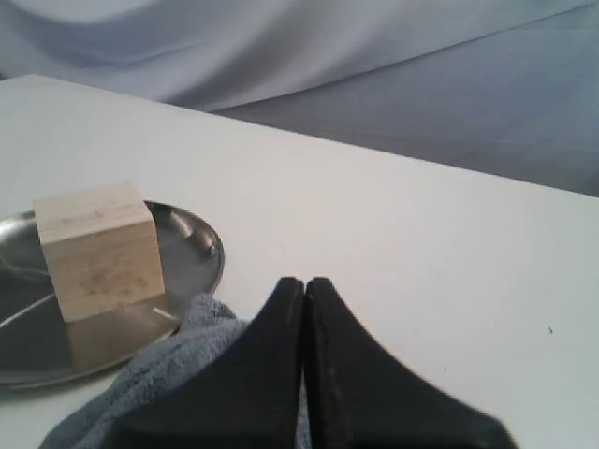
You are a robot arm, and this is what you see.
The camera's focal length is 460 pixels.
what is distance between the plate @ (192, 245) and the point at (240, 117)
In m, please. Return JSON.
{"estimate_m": 0.953}
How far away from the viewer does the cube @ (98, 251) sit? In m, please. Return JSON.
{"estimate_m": 0.359}
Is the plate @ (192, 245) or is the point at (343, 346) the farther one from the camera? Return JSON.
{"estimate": "plate @ (192, 245)"}
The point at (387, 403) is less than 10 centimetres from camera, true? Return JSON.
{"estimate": true}
